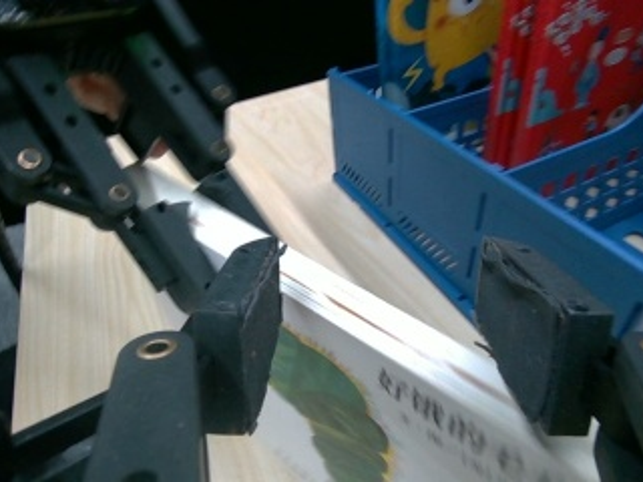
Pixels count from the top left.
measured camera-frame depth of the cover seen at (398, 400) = 11.5 centimetres.
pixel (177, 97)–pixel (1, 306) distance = 130.8 centimetres.
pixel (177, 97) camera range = 14.6 centimetres.
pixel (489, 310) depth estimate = 9.1 centimetres.
